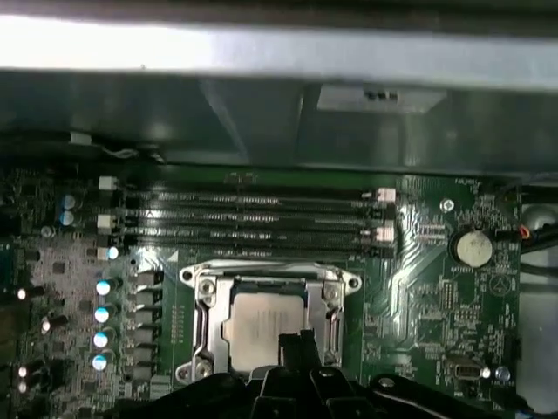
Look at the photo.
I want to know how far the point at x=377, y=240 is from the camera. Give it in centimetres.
18.1 centimetres
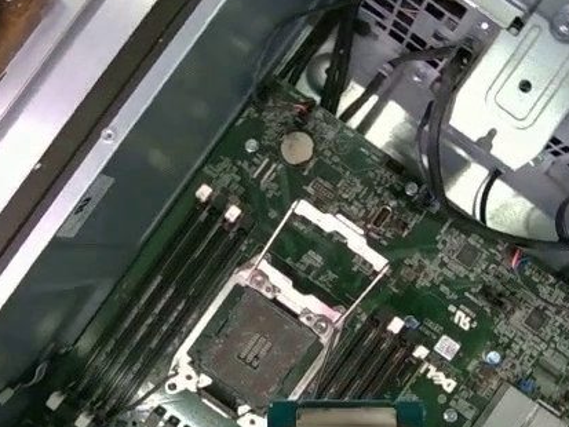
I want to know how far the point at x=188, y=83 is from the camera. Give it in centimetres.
22.0 centimetres
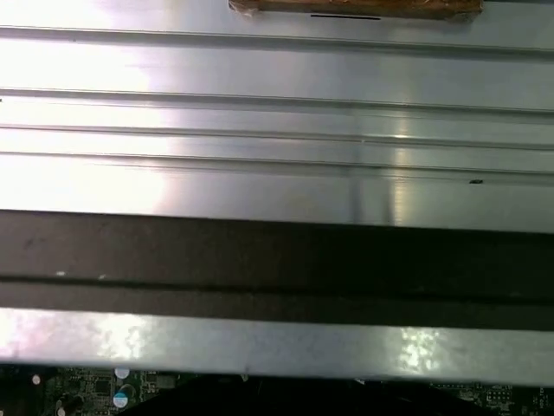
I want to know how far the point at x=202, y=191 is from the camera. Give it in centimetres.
22.5 centimetres
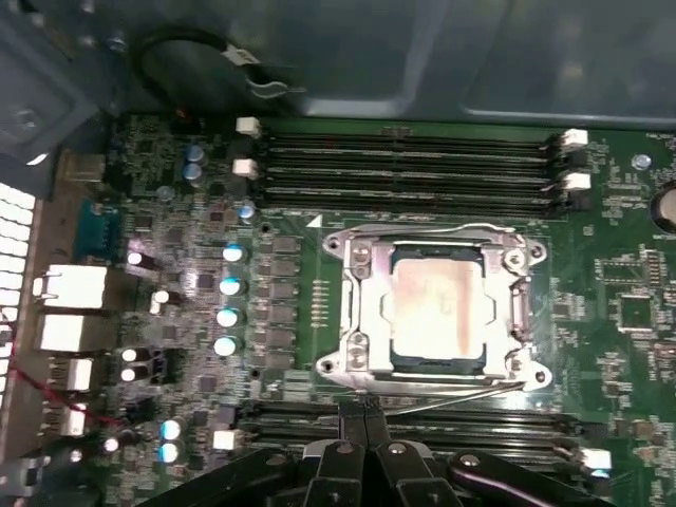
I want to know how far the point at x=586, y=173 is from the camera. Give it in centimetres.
18.3 centimetres
